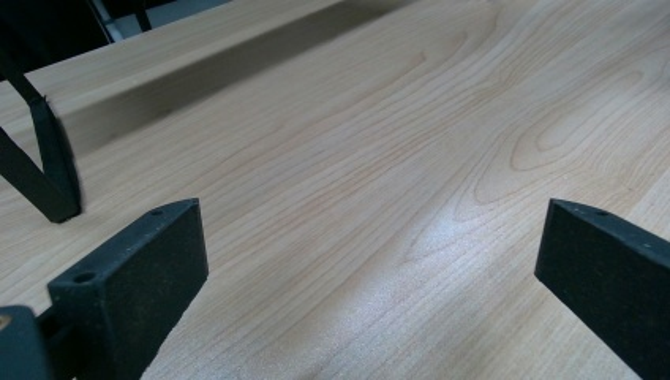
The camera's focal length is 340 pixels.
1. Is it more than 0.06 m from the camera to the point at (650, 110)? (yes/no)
Yes.
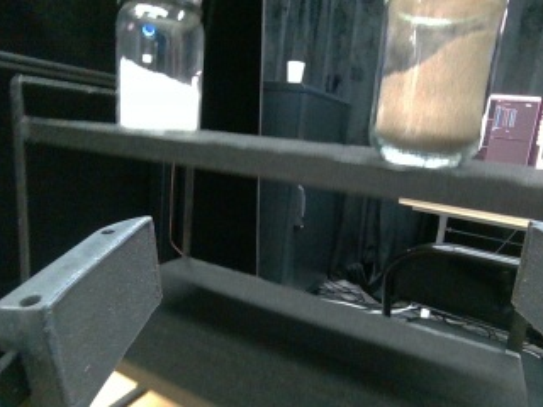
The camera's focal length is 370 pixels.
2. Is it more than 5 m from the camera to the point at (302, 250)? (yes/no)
No.
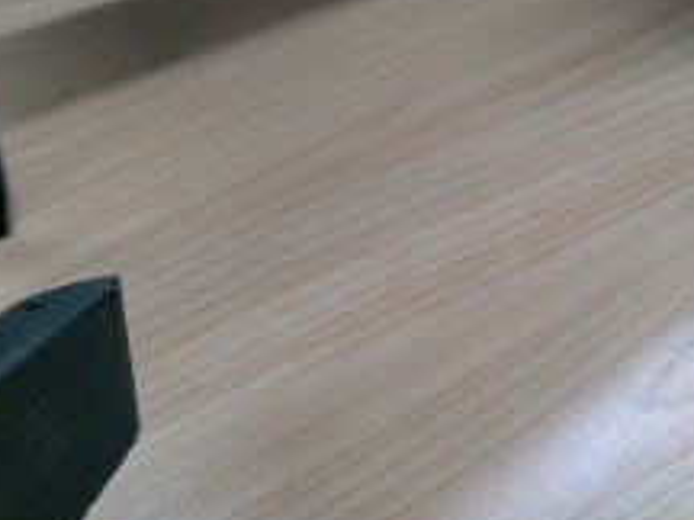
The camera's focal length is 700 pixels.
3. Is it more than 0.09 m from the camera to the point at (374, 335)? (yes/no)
Yes.
